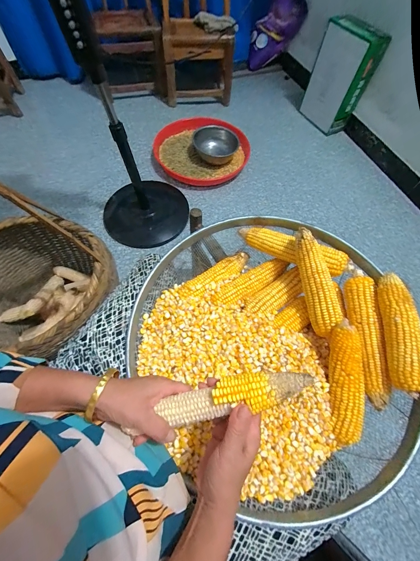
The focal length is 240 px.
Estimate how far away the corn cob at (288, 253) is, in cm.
51.6
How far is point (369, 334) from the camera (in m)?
0.42
